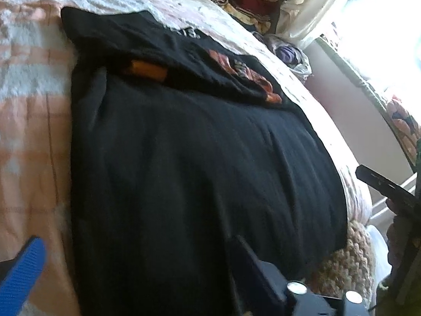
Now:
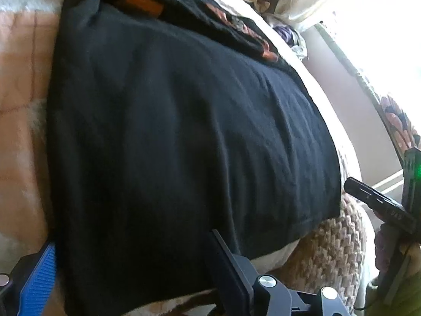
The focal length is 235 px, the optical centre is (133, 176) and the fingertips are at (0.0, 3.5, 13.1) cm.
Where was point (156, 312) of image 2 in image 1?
out of view
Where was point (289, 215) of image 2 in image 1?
[293, 264]
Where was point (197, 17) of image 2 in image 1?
[200, 76]
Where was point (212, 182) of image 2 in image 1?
[216, 258]
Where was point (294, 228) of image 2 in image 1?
[298, 273]
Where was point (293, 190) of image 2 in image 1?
[296, 242]
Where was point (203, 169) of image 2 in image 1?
[208, 248]
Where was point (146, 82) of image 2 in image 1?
[156, 174]
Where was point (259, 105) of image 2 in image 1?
[262, 164]
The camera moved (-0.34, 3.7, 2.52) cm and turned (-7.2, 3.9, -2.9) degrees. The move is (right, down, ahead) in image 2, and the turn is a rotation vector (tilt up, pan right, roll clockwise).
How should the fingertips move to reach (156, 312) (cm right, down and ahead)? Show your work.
In image 1: out of view, so can't triangulate
Estimated depth ~ 16.9 cm
Right of the camera ~ 1.9 cm
Down from the camera ~ 11.1 cm
From the fingertips = (right, down, depth) - fingertips = (1.9, 11.1, 16.9) - (0.0, 3.5, 13.1) = (1.9, 7.6, 3.8) cm
Would the fingertips close on that exact spot? no
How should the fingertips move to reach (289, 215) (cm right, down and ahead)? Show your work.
In image 1: (293, 264)
Lens distortion: too large to triangulate
Estimated depth ~ 18.9 cm
Right of the camera ~ 15.2 cm
Down from the camera ~ 3.8 cm
From the fingertips = (right, down, depth) - fingertips = (15.2, 3.8, 18.9) - (0.0, 3.5, 13.1) = (15.2, 0.3, 5.8) cm
Would the fingertips close on that exact spot? no
